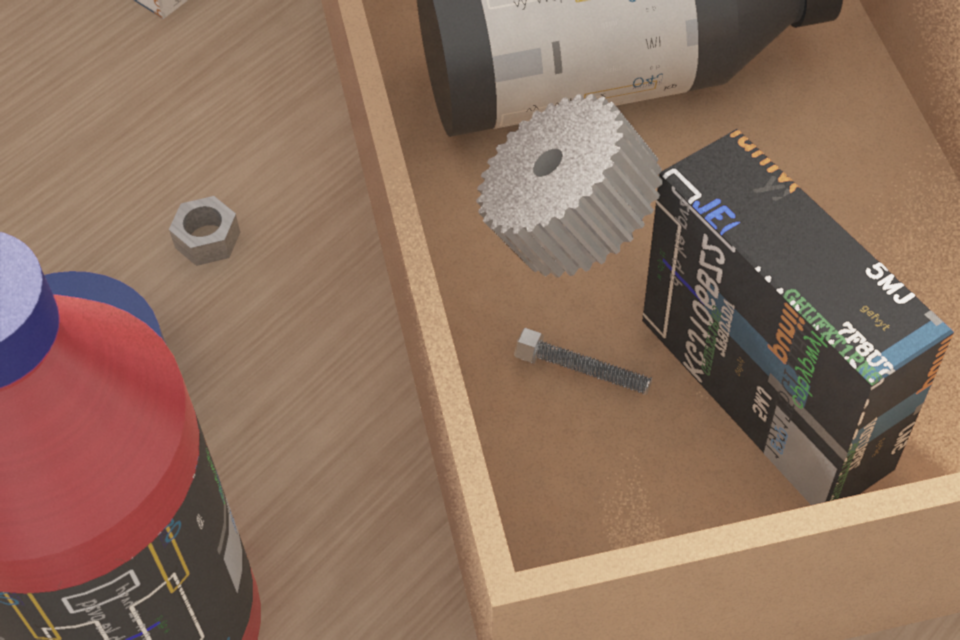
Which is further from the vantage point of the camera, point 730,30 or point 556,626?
point 730,30

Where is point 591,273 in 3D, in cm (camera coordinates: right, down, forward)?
(3.6, -1.5, 47.1)

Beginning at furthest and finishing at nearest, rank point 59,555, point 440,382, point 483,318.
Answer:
point 483,318
point 440,382
point 59,555

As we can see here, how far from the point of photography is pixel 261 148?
509 millimetres

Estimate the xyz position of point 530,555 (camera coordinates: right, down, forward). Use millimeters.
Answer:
(14, 67, 414)

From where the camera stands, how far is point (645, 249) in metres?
0.48

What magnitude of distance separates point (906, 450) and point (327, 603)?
175mm

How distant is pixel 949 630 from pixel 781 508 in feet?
0.18

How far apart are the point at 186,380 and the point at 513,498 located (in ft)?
0.36

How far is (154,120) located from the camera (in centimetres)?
51.8

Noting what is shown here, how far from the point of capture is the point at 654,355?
1.483 feet

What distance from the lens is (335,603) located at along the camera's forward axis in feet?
1.35

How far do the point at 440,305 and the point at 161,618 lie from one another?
0.341 feet

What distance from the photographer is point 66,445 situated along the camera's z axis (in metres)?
0.29

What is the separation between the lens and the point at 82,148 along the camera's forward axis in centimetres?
51.1

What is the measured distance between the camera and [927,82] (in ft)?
1.63

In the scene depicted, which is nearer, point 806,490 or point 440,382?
point 440,382
